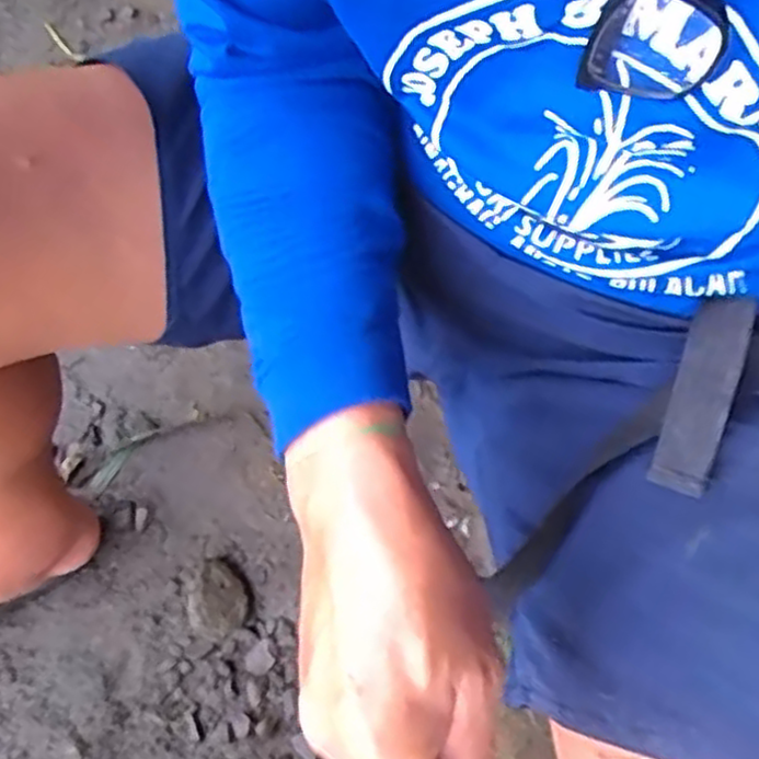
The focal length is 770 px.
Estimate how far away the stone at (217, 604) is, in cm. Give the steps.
Opposite edges: (215, 556), (215, 642)
Real size: about 7.8 cm
Size in the image = 642 - 556 = 86 px
Distance = focal length * real size / size in the image = 770 * 7.8 / 86 = 69.8 cm
